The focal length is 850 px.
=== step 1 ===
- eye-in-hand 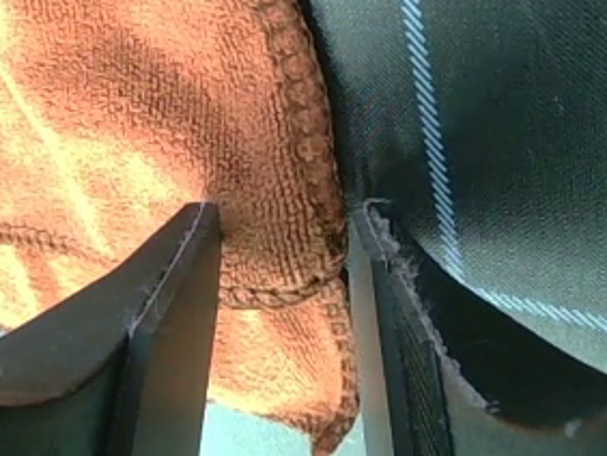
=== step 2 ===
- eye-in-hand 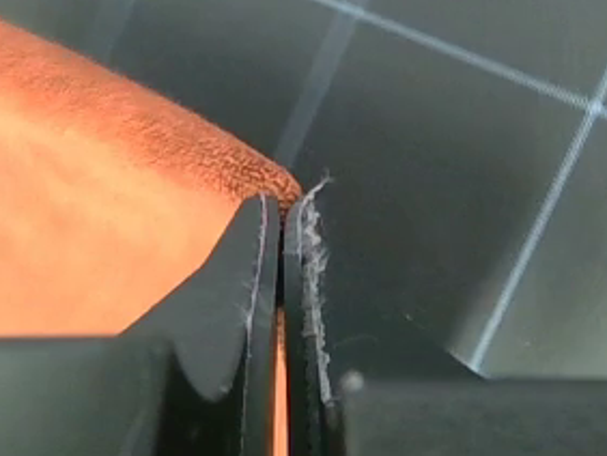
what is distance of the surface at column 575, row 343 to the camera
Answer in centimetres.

30 cm

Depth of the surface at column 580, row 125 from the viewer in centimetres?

29 cm

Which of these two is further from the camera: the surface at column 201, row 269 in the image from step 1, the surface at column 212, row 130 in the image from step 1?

The surface at column 212, row 130 in the image from step 1

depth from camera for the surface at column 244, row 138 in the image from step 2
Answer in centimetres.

34 cm

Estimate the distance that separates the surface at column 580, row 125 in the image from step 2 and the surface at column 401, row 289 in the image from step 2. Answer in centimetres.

9 cm

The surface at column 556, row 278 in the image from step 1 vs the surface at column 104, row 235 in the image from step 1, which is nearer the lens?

The surface at column 556, row 278 in the image from step 1

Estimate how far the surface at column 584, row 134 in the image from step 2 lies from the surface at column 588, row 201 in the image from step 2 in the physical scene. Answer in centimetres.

2 cm

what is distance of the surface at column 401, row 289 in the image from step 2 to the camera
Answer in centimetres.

32 cm

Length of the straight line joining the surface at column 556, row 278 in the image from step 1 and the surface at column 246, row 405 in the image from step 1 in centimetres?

9 cm

